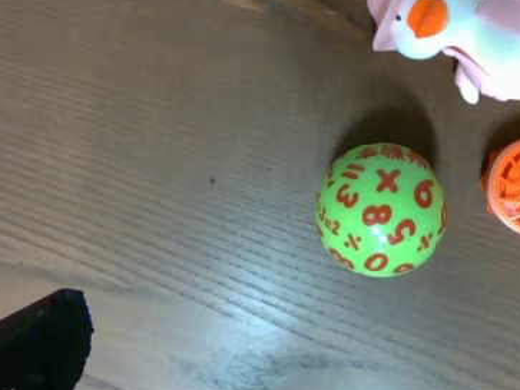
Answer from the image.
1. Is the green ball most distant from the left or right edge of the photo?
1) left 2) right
1)
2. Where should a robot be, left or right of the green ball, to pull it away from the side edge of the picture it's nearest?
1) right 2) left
2)
